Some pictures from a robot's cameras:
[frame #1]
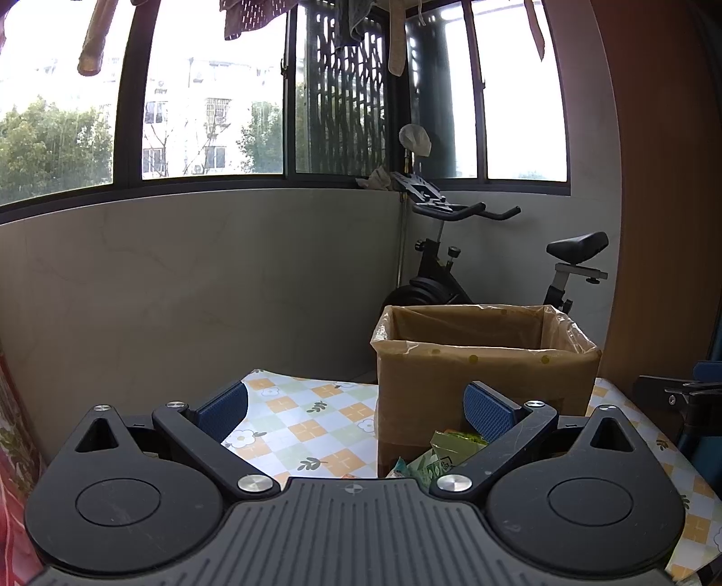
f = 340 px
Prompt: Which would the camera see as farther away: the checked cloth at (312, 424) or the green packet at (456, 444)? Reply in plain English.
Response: The checked cloth is farther.

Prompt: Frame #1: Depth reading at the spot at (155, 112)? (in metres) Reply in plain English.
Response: 1.029 metres.

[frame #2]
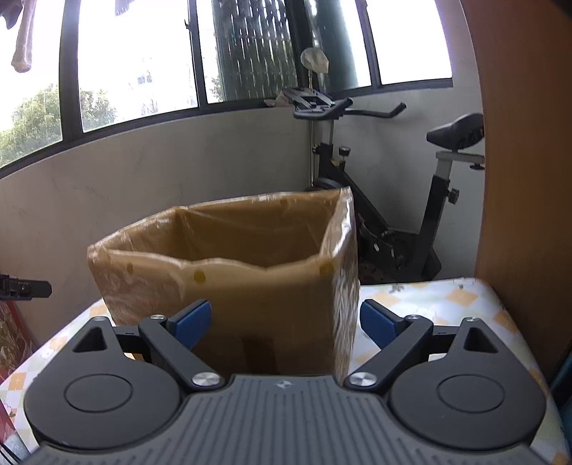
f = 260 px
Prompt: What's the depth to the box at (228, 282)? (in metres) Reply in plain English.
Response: Roughly 0.175 metres.

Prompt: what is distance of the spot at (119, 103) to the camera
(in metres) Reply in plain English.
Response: The spot at (119, 103) sits about 1.083 metres away.

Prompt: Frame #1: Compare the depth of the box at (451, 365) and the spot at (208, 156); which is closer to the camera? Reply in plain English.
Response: Going with the box at (451, 365).

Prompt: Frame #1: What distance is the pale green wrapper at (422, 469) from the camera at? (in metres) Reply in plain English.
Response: It's about 0.408 metres away.

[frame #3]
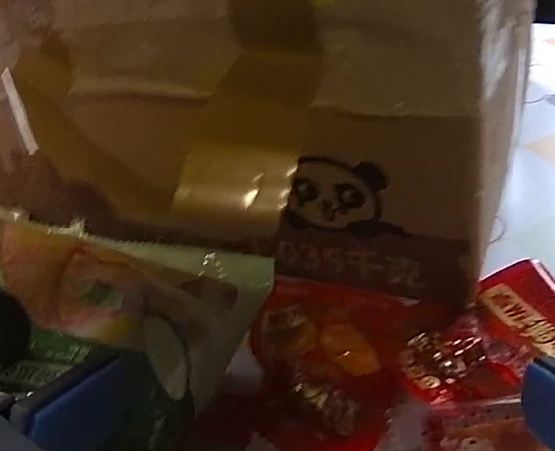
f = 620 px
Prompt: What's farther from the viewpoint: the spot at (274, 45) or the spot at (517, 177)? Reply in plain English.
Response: The spot at (517, 177) is further.

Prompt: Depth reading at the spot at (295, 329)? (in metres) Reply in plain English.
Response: I'd say 0.228 metres.

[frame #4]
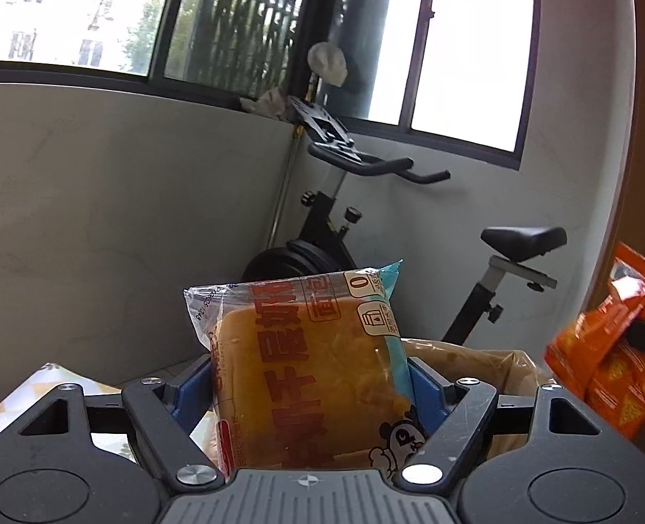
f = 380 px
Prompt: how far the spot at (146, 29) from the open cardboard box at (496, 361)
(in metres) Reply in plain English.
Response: 1.385 metres

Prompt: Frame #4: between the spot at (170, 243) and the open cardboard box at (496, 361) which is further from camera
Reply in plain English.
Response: My answer is the spot at (170, 243).

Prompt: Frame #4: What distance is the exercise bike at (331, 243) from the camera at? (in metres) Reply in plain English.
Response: About 1.259 metres from the camera.

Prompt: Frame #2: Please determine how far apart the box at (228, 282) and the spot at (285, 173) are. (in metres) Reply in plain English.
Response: Just about 1.435 metres.

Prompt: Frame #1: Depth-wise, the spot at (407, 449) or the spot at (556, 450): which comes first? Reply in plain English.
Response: It's the spot at (556, 450).

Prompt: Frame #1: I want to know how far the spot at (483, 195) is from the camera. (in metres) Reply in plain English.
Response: Roughly 1.497 metres.

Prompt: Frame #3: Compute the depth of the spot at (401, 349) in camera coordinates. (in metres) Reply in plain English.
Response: It's roughly 0.217 metres from the lens.

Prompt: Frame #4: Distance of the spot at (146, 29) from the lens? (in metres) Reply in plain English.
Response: The camera is 1.055 metres from the spot at (146, 29).

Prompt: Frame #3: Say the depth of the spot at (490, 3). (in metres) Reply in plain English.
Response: Looks like 0.163 metres.

